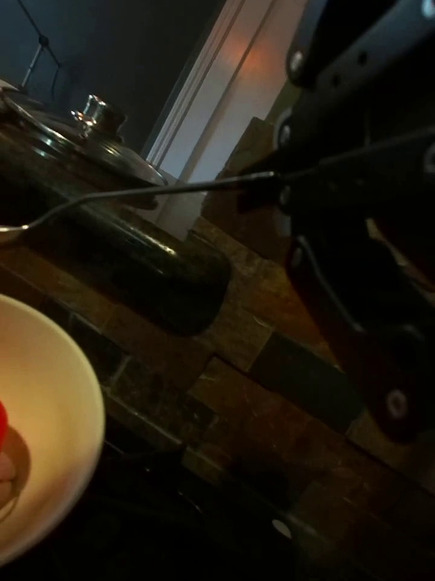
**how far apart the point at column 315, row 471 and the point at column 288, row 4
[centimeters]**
Around 201cm.

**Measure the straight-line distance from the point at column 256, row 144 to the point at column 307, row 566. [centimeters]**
Around 36cm.

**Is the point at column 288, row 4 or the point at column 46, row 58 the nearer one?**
The point at column 288, row 4.

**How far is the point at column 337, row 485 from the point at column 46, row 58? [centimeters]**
Around 274cm.

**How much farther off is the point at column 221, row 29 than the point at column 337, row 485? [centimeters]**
Around 150cm.

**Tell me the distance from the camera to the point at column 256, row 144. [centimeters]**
Around 37cm.

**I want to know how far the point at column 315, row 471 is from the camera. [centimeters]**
Around 39cm.

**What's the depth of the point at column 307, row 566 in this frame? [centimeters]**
Around 39cm.

